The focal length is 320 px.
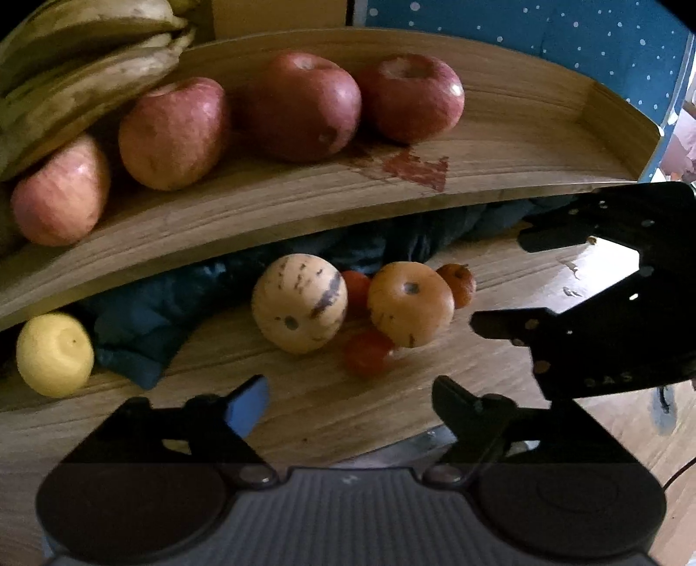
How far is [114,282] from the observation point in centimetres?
13.4

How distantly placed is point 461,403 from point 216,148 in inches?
6.44

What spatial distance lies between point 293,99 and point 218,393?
0.16m

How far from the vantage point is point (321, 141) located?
15.3 cm

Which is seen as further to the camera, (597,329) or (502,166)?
(502,166)

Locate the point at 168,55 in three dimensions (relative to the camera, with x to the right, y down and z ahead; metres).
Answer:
(-0.091, -0.122, 0.106)

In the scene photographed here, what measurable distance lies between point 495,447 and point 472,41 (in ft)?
0.90

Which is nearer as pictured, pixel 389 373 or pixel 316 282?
pixel 316 282

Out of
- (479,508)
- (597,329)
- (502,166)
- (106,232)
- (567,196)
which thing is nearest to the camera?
(479,508)

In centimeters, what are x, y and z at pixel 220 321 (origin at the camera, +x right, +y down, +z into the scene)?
(-8.1, 1.3, 19.0)

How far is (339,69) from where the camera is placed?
146 millimetres

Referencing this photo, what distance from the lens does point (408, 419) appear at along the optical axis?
16.7 cm

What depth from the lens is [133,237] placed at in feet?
0.46

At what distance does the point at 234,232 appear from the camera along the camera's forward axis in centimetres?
14.6

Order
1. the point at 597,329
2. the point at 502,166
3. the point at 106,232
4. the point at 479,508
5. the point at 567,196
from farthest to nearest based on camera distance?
the point at 567,196 → the point at 502,166 → the point at 106,232 → the point at 597,329 → the point at 479,508

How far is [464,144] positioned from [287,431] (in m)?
0.22

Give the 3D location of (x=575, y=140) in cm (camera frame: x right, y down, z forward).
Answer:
(22.9, -16.3, 24.1)

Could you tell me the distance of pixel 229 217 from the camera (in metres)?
0.15

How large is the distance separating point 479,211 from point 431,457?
0.537 feet

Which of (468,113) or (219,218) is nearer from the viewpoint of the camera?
(219,218)

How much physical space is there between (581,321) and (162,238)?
19.7 cm

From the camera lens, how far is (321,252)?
184mm

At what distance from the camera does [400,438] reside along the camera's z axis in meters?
0.16
